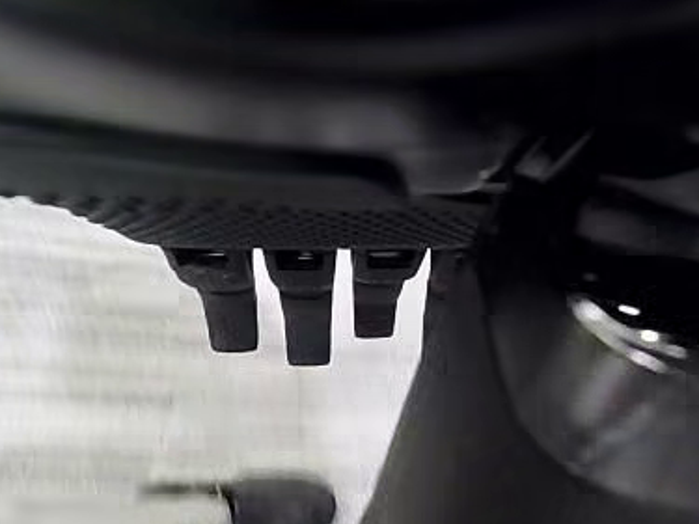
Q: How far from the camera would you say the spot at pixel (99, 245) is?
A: Its depth is about 60.8cm.
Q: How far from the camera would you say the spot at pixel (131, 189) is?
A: Its depth is about 7.4cm.
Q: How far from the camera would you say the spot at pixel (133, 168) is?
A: Its depth is about 6.8cm.
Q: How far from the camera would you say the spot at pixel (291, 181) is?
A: Its depth is about 6.8cm.
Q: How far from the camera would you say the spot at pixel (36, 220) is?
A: Its depth is about 60.1cm.
